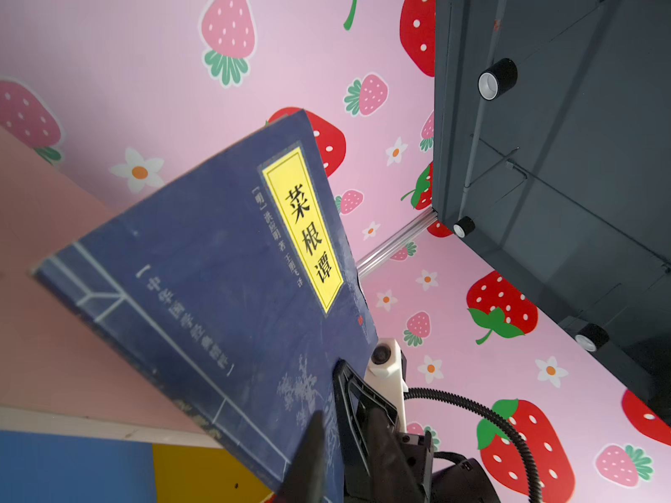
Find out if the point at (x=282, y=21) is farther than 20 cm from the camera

Yes.

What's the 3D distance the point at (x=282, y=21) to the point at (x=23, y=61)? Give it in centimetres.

27.6 cm.

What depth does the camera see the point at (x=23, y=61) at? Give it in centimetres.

30.2 cm.

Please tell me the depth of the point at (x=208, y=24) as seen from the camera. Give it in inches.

14.0 in.

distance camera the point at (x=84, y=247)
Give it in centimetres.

7.6 cm.

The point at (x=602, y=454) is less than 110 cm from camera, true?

Yes.

